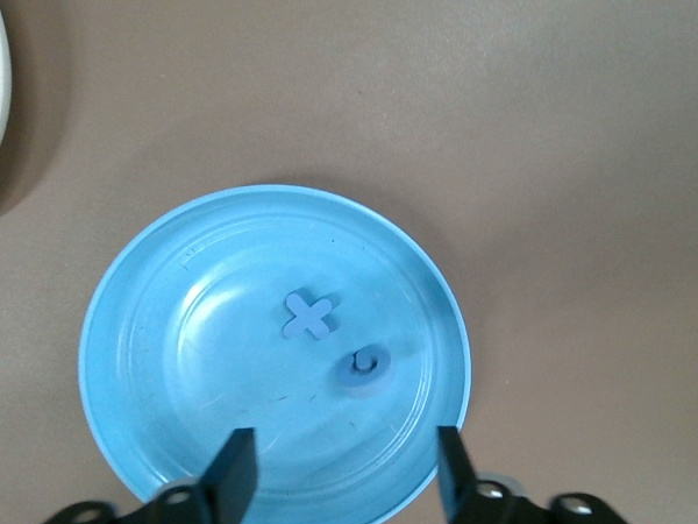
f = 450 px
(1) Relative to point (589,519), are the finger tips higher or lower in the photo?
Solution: The finger tips are higher in the photo.
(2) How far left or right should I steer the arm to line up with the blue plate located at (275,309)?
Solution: 4cm to the left to line up with the blue plate located at (275,309).
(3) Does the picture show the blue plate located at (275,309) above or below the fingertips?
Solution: In the picture, the blue plate located at (275,309) is above the fingertips.
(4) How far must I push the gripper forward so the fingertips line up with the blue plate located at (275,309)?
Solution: 8cm.
